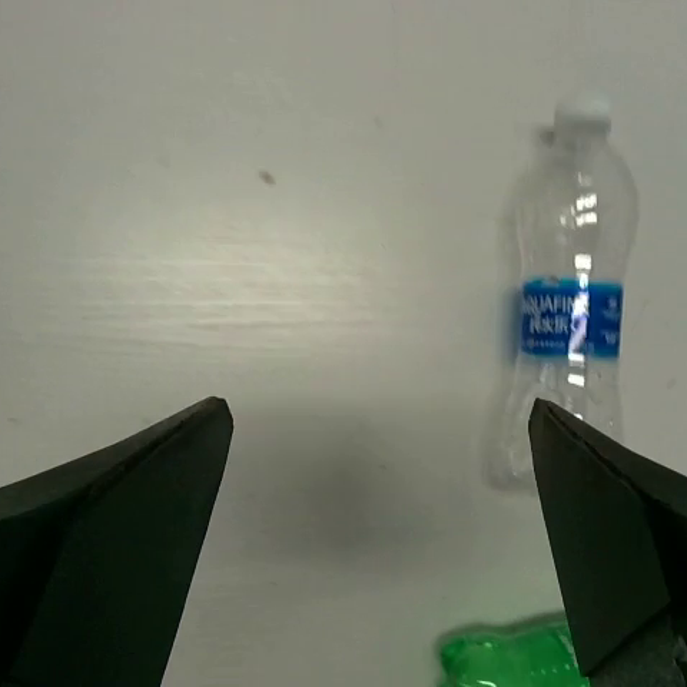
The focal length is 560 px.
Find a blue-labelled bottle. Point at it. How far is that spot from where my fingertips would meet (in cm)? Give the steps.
Where the fingertips would meet: pixel (378, 414), depth: about 14.9 cm
Blue-labelled bottle: pixel (571, 222), depth: about 34.5 cm
Forward = object depth - fingertip depth = 34.5 - 14.9 = 19.6 cm
Right of the fingertips: about 11.1 cm
Down from the fingertips: about -9.6 cm
Distance = sqrt(forward^2 + right^2 + down^2) = sqrt(19.6^2 + 11.1^2 + (-9.6)^2) = 24.5 cm
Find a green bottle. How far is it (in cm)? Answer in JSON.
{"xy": [531, 654], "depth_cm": 31.0}
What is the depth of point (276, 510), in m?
0.321
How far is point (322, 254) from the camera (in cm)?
32.4
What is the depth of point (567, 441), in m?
0.120
